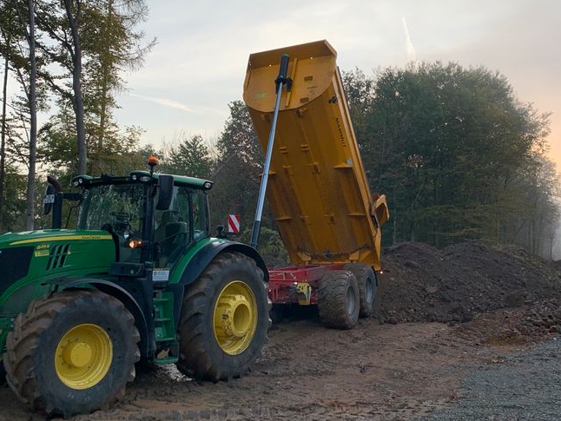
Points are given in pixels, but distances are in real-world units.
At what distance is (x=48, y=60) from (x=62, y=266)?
501 inches

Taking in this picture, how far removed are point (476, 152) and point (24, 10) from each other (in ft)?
78.0

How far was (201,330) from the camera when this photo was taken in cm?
612

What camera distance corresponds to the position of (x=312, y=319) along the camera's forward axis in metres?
11.1

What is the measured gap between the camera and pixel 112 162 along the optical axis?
56.0ft

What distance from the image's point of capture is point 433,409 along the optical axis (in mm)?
5755

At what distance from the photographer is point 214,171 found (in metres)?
28.1

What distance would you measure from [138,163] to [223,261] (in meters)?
11.4

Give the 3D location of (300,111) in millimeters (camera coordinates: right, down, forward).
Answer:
(315, -1551, 9653)

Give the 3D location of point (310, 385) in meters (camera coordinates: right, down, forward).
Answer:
(0.32, 1.90, 6.68)

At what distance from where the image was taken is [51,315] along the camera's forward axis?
4761 mm

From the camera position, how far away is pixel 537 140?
35.4 m

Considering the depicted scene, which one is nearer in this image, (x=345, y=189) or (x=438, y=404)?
(x=438, y=404)

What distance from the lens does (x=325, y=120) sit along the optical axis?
9.72 meters

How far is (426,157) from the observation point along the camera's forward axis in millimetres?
33207

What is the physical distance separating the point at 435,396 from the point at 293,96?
5.19 metres

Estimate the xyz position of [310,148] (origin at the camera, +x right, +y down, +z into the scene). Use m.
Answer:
(0.48, -1.01, 10.05)

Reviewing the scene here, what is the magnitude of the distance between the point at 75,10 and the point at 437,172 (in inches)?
852

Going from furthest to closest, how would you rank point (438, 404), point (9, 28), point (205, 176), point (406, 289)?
point (205, 176)
point (9, 28)
point (406, 289)
point (438, 404)

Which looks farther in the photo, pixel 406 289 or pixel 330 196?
pixel 406 289

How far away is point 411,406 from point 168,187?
3.08 m

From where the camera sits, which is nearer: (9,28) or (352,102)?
(9,28)

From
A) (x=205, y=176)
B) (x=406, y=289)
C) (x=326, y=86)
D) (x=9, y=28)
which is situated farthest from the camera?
(x=205, y=176)
